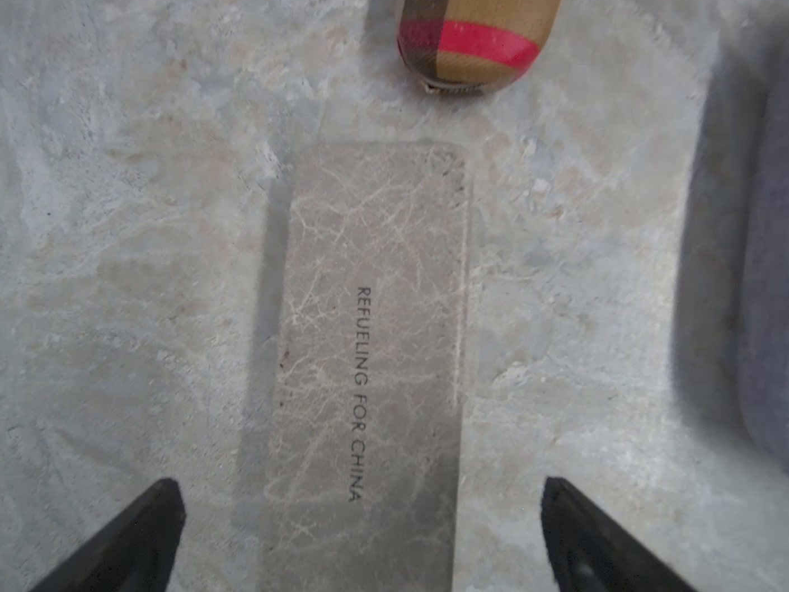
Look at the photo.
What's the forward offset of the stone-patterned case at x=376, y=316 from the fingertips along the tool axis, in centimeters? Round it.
5 cm.
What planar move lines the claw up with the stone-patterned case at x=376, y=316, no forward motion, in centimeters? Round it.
0 cm right, then 2 cm up.
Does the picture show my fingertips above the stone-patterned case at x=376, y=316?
No.
